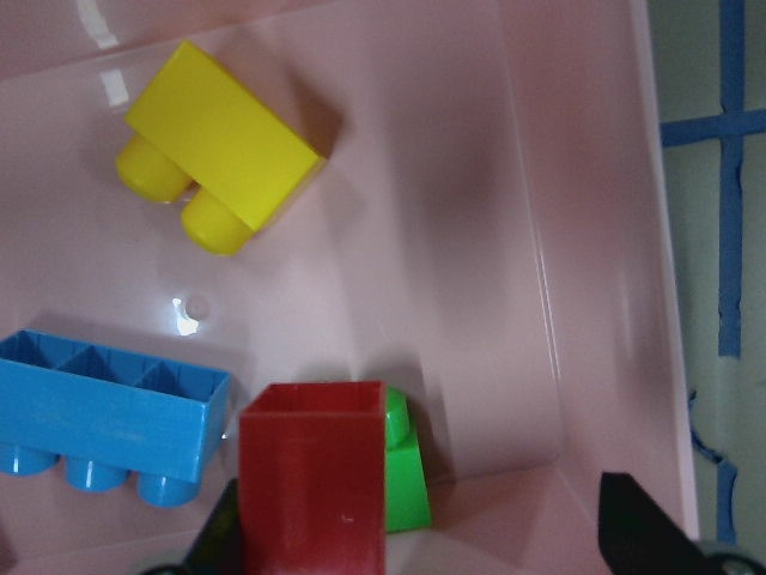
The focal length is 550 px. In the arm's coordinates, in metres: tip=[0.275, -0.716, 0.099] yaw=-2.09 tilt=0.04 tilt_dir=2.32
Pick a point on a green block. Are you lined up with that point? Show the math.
Green block: pixel (408, 509)
Going straight down, the gripper lands at: (415, 386)
Offset right in the image: about -0.004 m
Offset up in the image: about -0.046 m
Image right, in the arm's axes = (cos(yaw), sin(yaw)) = (cos(-2.09), sin(-2.09)) = (-0.496, -0.868)
Image up, in the arm's axes = (-sin(yaw), cos(yaw)) = (0.868, -0.496)
Move = offset right * image right + offset up * image up = -0.004 * (-0.496, -0.868) + (-0.046) * (0.868, -0.496) = (-0.038, 0.026) m
New position = tip + move = (0.275, -0.716) + (-0.038, 0.026) = (0.237, -0.690) m
Length of the move = sqrt((-0.038)^2 + 0.026^2) = 0.046 m
Lined up (within 0.02 m)? 0.046 >= 0.02, so no
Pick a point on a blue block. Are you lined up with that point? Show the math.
Blue block: pixel (117, 412)
Going straight down, the gripper lands at: (415, 386)
Offset right in the image: about -0.121 m
Offset up in the image: about 0.001 m
Image right, in the arm's axes = (cos(yaw), sin(yaw)) = (cos(-2.09), sin(-2.09)) = (-0.496, -0.868)
Image up, in the arm's axes = (-sin(yaw), cos(yaw)) = (0.868, -0.496)
Move = offset right * image right + offset up * image up = -0.121 * (-0.496, -0.868) + 0.001 * (0.868, -0.496) = (0.061, 0.105) m
New position = tip + move = (0.275, -0.716) + (0.061, 0.105) = (0.336, -0.611) m
Length of the move = sqrt(0.061^2 + 0.105^2) = 0.121 m
Lined up (within 0.02 m)? 0.121 >= 0.02, so no
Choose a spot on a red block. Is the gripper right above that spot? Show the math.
Red block: pixel (312, 437)
Going straight down, the gripper lands at: (415, 386)
Offset right in the image: about -0.028 m
Offset up in the image: about 0.028 m (as if seen from straight overhead; perspective puts the point's pixel below the landing spot)
Image right, in the arm's axes = (cos(yaw), sin(yaw)) = (cos(-2.09), sin(-2.09)) = (-0.496, -0.868)
Image up, in the arm's axes = (-sin(yaw), cos(yaw)) = (0.868, -0.496)
Move = offset right * image right + offset up * image up = -0.028 * (-0.496, -0.868) + 0.028 * (0.868, -0.496) = (0.038, 0.010) m
New position = tip + move = (0.275, -0.716) + (0.038, 0.010) = (0.313, -0.706) m
Length of the move = sqrt(0.038^2 + 0.010^2) = 0.039 m
Lined up (within 0.02 m)? 0.039 >= 0.02, so no
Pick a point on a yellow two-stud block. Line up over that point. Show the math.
Yellow two-stud block: pixel (206, 132)
Going straight down, the gripper lands at: (415, 386)
Offset right in the image: about -0.078 m
Offset up in the image: about 0.110 m
Image right, in the arm's axes = (cos(yaw), sin(yaw)) = (cos(-2.09), sin(-2.09)) = (-0.496, -0.868)
Image up, in the arm's axes = (-sin(yaw), cos(yaw)) = (0.868, -0.496)
Move = offset right * image right + offset up * image up = -0.078 * (-0.496, -0.868) + 0.110 * (0.868, -0.496) = (0.134, 0.013) m
New position = tip + move = (0.275, -0.716) + (0.134, 0.013) = (0.409, -0.703) m
Length of the move = sqrt(0.134^2 + 0.013^2) = 0.135 m
Lined up already (within 0.02 m)? 0.135 >= 0.02, so no
